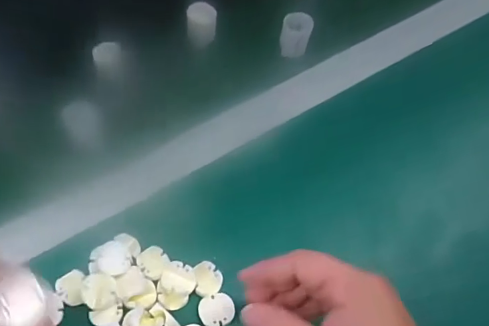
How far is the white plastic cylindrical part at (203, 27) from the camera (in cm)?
46.8
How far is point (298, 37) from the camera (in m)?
0.450
